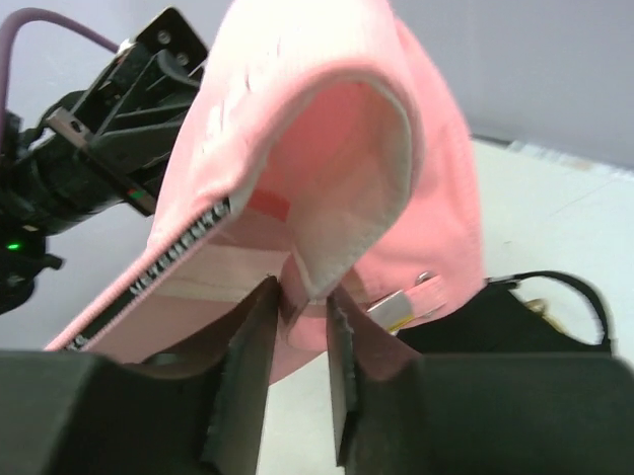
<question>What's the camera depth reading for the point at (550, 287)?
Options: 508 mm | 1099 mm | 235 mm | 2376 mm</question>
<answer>508 mm</answer>
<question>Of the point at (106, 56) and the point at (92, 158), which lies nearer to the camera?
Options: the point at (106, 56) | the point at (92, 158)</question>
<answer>the point at (92, 158)</answer>
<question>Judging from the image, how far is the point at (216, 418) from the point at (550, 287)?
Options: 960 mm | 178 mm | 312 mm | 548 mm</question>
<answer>548 mm</answer>
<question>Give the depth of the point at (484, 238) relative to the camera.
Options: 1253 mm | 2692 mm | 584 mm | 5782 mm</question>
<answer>584 mm</answer>
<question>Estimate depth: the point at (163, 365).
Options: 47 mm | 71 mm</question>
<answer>71 mm</answer>
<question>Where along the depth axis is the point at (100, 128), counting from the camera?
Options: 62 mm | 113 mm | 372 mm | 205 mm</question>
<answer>205 mm</answer>
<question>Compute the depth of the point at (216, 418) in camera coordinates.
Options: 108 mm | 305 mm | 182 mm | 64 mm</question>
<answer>64 mm</answer>
